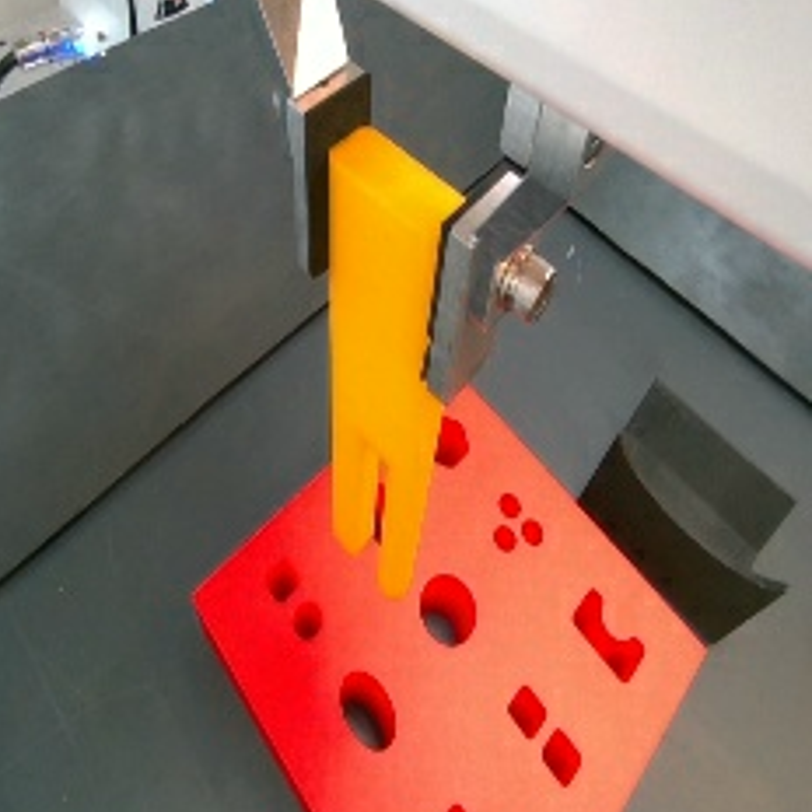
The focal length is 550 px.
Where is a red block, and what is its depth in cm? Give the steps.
Pixel: (526, 677)
Opposite edges: (306, 800), (600, 535)
Size in pixels = √((600 − 306)² + (800 − 535)²) = 396 px
Real size ≈ 22.6 cm
Distance from the camera = focal length × real size ÷ size in pixels = 550 × 22.6 ÷ 396 = 31.4 cm
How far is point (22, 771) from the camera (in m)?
0.328
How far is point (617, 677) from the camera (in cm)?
35.2
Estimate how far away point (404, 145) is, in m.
0.546
